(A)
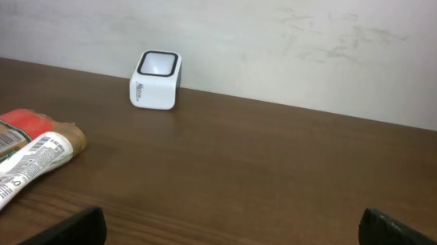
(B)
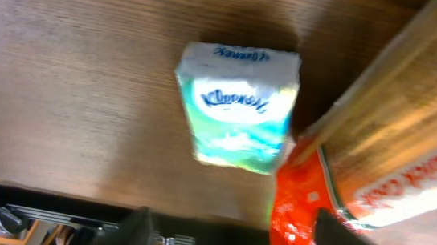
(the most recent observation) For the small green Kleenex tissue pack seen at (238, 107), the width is 5 cm.
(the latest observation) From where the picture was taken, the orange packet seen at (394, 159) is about 10 cm away.
